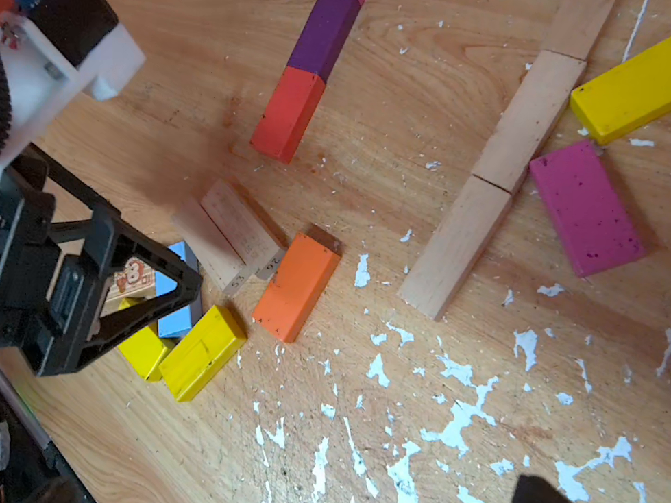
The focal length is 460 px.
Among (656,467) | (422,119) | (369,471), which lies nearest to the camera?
(656,467)

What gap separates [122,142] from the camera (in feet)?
1.28

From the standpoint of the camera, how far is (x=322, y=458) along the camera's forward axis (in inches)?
10.69

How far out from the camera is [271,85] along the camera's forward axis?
34.5cm

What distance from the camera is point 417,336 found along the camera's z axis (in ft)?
0.88

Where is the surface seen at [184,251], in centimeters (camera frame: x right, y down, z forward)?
(-11.1, 0.0, 32.5)

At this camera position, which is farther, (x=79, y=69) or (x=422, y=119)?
(x=422, y=119)

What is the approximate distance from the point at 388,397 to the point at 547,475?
0.270 ft

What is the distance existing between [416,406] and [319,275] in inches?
3.48

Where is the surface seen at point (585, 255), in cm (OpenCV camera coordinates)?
(12.0, 0.1, 23.6)

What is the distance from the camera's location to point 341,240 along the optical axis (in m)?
0.30

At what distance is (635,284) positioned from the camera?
0.781ft

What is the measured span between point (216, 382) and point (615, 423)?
22.5 cm

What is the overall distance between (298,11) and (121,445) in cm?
32.9

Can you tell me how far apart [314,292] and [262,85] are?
0.529ft

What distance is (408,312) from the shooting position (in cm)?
27.3

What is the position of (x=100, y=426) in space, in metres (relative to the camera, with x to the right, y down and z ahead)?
(-0.177, 0.122, 0.333)

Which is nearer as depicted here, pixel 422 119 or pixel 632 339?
pixel 632 339

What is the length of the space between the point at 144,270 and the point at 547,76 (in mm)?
287

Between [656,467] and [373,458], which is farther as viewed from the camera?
[373,458]

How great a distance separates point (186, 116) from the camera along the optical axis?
1.212 ft

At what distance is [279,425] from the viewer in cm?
28.5

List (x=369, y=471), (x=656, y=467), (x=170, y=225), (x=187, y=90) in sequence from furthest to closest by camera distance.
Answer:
(x=187, y=90) > (x=170, y=225) > (x=369, y=471) > (x=656, y=467)
